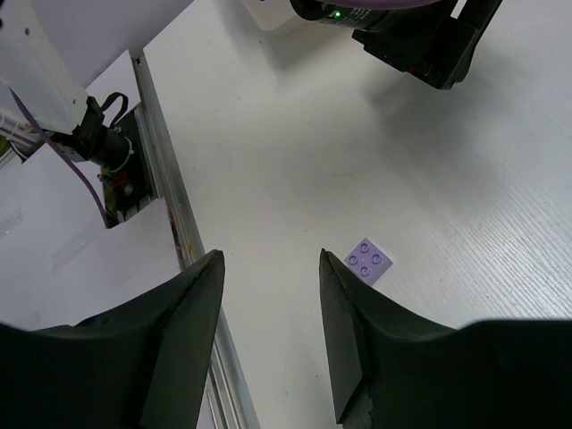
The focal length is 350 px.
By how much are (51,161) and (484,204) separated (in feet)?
2.71

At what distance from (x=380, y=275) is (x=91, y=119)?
0.45 metres

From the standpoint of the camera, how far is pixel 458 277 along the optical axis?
0.31 metres

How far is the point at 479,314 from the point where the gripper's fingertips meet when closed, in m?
0.23

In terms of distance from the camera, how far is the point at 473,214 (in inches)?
12.50

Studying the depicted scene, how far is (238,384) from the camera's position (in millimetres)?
372

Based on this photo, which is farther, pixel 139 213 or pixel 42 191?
pixel 42 191

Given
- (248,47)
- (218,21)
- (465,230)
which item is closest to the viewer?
(465,230)

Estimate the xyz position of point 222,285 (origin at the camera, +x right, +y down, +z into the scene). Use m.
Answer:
(-0.026, 0.027, 0.143)

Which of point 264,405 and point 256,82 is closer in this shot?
point 264,405

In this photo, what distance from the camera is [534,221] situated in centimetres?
29.3

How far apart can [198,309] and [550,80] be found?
1.260 ft

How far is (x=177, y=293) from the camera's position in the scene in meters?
0.09

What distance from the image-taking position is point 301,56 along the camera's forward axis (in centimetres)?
49.3

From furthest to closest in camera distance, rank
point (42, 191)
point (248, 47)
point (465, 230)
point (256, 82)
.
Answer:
1. point (42, 191)
2. point (248, 47)
3. point (256, 82)
4. point (465, 230)

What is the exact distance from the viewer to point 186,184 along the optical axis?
0.52 m

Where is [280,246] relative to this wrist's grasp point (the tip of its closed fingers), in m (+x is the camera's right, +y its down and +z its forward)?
(-0.001, 0.014, 0.255)

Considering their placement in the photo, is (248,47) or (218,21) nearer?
(248,47)

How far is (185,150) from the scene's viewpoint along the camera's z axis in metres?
0.55

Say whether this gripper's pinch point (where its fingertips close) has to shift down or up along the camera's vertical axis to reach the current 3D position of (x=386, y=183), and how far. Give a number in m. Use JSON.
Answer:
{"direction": "up", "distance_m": 0.055}

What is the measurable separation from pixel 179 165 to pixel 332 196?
269mm

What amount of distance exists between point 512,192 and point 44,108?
53.0 cm

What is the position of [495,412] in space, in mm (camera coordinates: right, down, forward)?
(19, 18, 32)

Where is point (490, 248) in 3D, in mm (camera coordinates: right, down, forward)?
(177, 25, 302)

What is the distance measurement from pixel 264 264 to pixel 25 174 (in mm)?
711

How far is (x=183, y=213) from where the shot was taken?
0.50m

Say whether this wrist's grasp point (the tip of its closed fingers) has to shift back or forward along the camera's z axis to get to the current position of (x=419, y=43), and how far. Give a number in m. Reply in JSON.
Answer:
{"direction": "forward", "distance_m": 0.123}
